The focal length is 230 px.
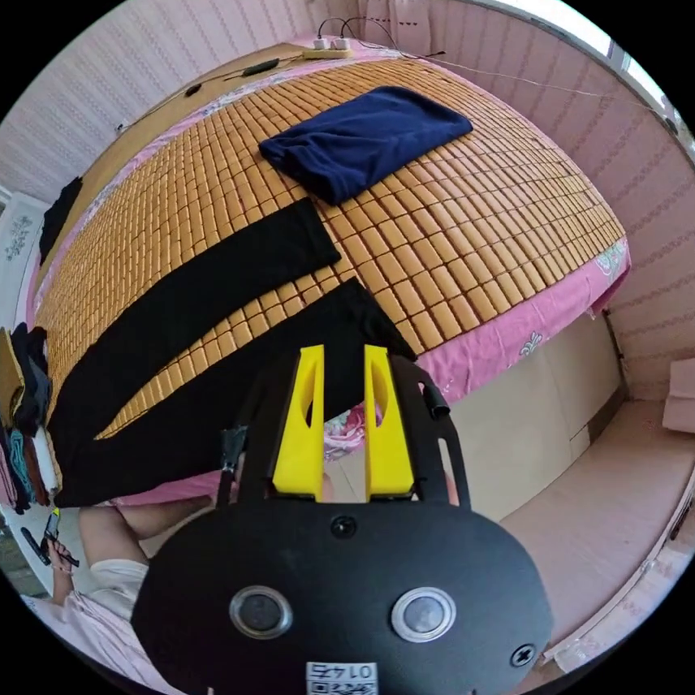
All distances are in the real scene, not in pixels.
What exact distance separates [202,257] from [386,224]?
11.28 inches

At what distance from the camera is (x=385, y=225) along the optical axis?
28.9 cm

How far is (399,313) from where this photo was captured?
0.272 meters

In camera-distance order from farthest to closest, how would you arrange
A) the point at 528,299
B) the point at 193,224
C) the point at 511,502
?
the point at 511,502
the point at 193,224
the point at 528,299

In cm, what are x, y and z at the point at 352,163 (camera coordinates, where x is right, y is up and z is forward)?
(0.9, 28.5, 28.8)

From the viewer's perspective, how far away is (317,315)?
28.2cm

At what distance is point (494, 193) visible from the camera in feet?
0.934

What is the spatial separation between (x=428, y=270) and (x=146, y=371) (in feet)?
1.518

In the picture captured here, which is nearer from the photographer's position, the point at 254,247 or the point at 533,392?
the point at 254,247

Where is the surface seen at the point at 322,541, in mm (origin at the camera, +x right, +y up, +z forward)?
(-6, -44, 41)

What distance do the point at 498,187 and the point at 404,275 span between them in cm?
26.6

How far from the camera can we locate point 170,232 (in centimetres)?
33.9

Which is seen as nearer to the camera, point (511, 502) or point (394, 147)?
point (394, 147)

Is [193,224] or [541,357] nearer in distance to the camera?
[193,224]

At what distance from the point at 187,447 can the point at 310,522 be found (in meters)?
0.349

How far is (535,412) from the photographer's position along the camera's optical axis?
0.772 metres

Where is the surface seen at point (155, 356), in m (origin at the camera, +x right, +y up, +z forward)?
(-0.311, -0.013, 0.292)

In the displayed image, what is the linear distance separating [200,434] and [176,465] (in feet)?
0.296

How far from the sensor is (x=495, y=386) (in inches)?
31.64

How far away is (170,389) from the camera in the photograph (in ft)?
0.953

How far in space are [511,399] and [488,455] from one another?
9.83 inches

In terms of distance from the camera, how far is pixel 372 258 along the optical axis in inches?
11.27

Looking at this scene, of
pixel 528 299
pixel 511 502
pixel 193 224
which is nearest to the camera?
pixel 528 299
